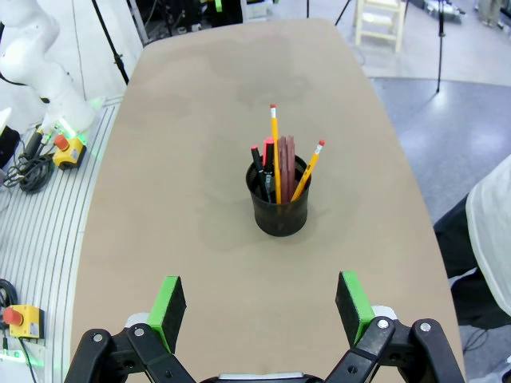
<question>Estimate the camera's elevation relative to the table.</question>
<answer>40.0 centimetres</answer>
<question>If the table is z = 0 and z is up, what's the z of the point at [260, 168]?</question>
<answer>8.9 centimetres</answer>
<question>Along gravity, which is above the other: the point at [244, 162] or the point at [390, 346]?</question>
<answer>the point at [390, 346]</answer>
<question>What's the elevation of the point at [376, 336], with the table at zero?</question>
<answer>29.1 centimetres</answer>
